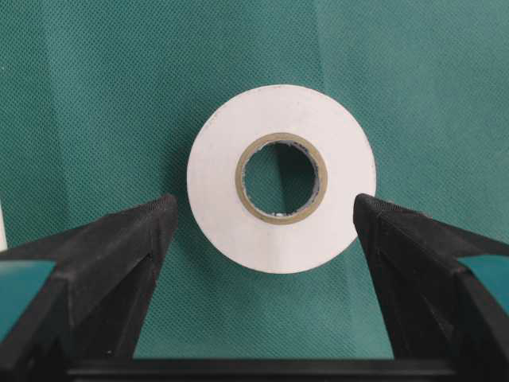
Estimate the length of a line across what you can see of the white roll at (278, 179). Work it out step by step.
Real size ≈ 7.5 cm
Opposite edges: (243, 264), (316, 91)
Size in pixels = sqrt((316 - 243)^2 + (264 - 91)^2) = 188 px
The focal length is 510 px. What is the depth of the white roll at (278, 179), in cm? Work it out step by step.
Distance from the camera = focal length * real size / size in pixels = 510 * 7.5 / 188 = 20.3 cm
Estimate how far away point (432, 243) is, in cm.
11.0
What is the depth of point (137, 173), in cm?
21.9
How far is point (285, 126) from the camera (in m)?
0.20
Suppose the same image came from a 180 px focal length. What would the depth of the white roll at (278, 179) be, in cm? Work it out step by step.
Distance from the camera = focal length * real size / size in pixels = 180 * 7.5 / 188 = 7.2 cm
